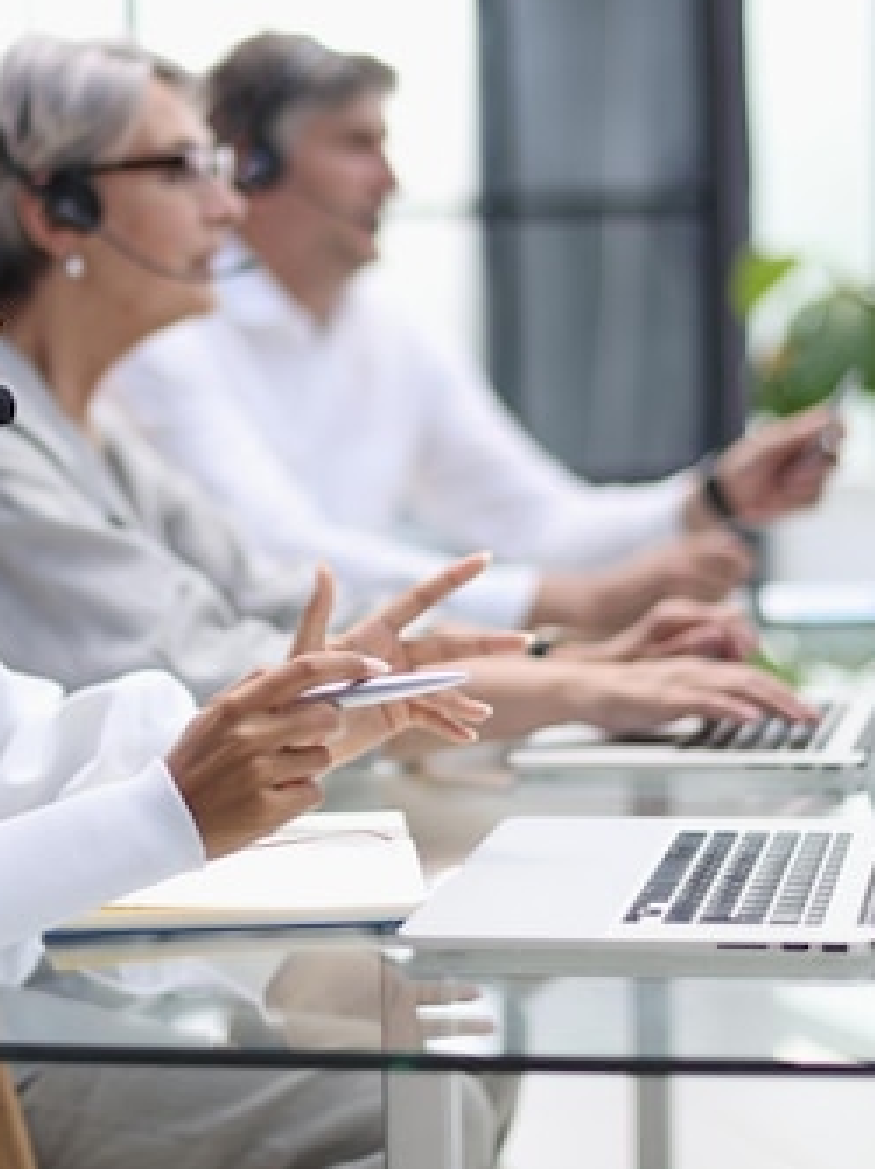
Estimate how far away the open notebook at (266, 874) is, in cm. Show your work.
Endpoints: (61, 926), (412, 909)
Real size ≈ 21.4 cm
Size in the image = √((412 - 61)² + (926 - 909)²) = 351 px
Focal length ≈ 3070 px
Depth = focal length × real size / size in the image = 3070 × 21.4 / 351 = 187.2 cm
